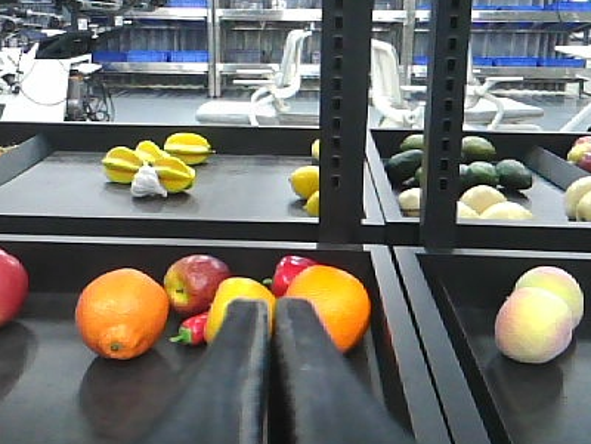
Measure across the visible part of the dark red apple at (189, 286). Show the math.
Physical size ≈ 7.2 cm
Edges: (174, 309), (210, 255)
Apparent size = √((210 - 174)² + (309 - 255)²) = 65 px
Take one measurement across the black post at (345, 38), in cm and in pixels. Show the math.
Physical size ≈ 5.6 cm
Edges: (323, 38), (370, 40)
Apparent size = √((370 - 323)² + (40 - 38)²) = 47 px
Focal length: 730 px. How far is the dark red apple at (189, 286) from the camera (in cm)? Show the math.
Distance from the camera = focal length × physical size / apparent size = 730 × 7.2 / 65 = 80.9 cm
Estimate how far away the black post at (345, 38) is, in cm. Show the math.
Distance from the camera = focal length × physical size / apparent size = 730 × 5.6 / 47 = 87.0 cm
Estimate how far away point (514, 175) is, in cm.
138.6
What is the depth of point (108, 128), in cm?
168.1
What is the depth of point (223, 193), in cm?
136.4
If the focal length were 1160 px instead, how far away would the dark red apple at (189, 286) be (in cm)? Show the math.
Distance from the camera = focal length × physical size / apparent size = 1160 × 7.2 / 65 = 128.5 cm
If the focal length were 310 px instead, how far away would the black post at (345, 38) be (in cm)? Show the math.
Distance from the camera = focal length × physical size / apparent size = 310 × 5.6 / 47 = 36.9 cm
